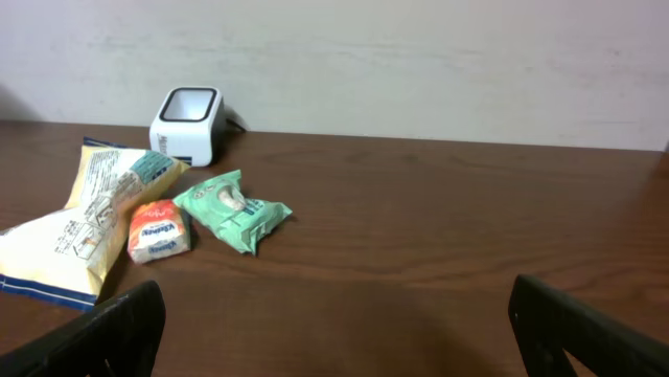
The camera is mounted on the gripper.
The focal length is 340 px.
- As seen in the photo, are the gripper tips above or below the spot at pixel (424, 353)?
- above
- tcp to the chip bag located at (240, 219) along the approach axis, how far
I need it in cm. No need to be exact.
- 22 cm
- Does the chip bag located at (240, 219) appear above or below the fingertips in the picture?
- above
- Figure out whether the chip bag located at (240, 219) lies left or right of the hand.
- left
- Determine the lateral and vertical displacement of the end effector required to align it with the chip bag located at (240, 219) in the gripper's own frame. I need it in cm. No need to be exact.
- 9 cm left; 10 cm down
